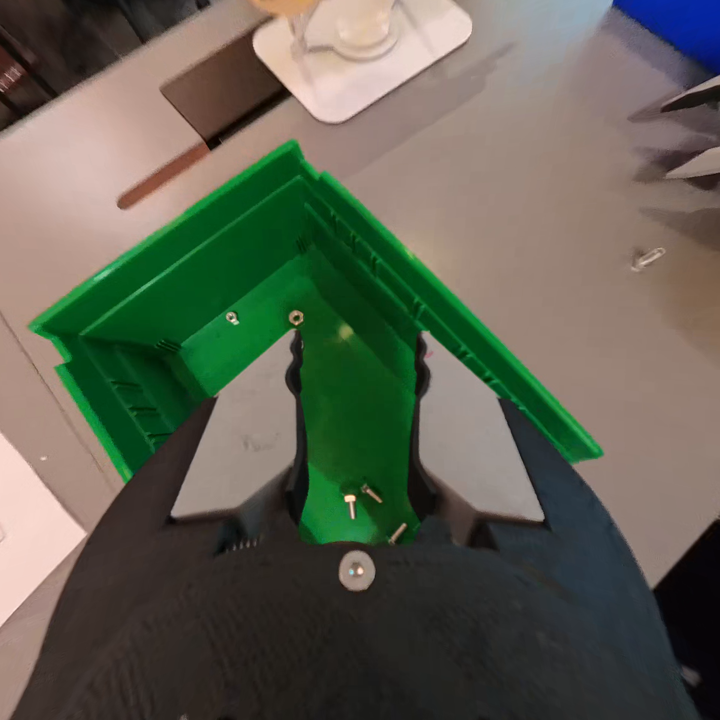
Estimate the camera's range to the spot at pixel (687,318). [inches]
~11.2 in

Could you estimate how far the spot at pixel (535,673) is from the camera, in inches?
~1.6 in

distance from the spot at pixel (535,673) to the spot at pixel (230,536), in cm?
~5.4 cm

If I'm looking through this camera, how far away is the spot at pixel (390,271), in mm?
~217 mm

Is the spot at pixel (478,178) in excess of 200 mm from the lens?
Yes

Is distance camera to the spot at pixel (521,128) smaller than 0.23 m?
No

